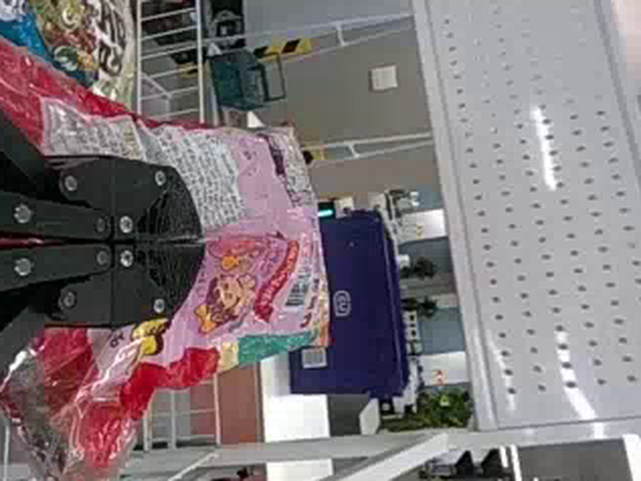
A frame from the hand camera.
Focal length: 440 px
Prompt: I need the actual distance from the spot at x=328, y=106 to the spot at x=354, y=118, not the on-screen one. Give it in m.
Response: 0.16 m

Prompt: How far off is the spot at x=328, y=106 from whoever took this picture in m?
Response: 2.33 m

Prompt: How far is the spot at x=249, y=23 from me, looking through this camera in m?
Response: 2.63 m

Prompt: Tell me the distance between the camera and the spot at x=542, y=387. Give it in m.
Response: 0.37 m

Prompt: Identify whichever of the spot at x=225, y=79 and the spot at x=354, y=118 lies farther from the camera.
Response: the spot at x=354, y=118

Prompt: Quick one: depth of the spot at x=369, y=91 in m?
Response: 2.28 m

